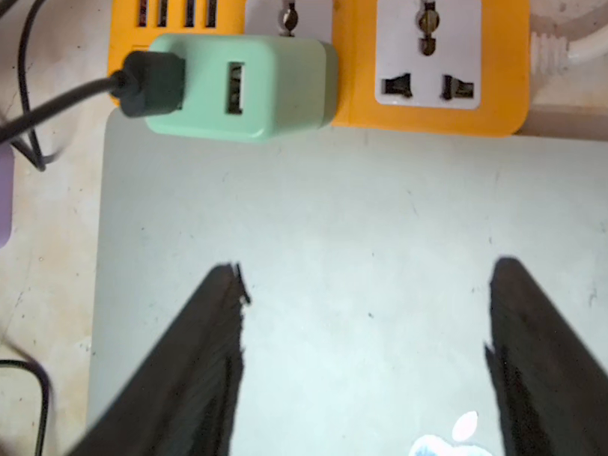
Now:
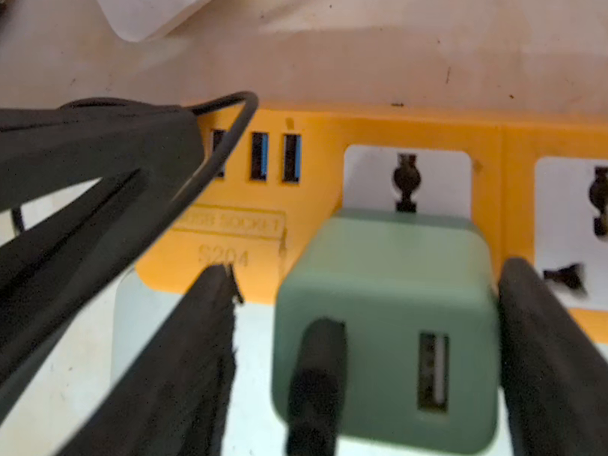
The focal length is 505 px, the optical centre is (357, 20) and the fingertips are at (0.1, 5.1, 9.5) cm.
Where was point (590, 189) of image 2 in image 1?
[417, 17]
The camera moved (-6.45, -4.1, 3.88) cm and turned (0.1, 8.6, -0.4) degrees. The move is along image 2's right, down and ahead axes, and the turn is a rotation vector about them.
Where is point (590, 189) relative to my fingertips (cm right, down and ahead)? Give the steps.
In image 1: (417, 17)
Lens distortion: small
Without the rotation = (417, 17) rotated by (-0.1, -8.6, 0.4) degrees = (341, 18)
Disparity in x = 341 - 590 = -249 px
Pixels from centre = 341 - 357 = -16 px
Depth = (focal length × move right - pixels from centre × move ahead) / disparity = (505 × (-6.45) - (-16) × 3.88) / (-249) = (-3257.25 - (-62.08)) / (-249) = -3195.17 / (-249) = 12.8 cm
Right of the camera ≈ 6.0 cm
Down from the camera ≈ 4.1 cm
From the fingertips = (right, down, depth) - fingertips = (6.0, 4.1, 12.8) - (0.1, 5.1, 9.5) = (5.9, -1.0, 3.3) cm
Between the fingers? no
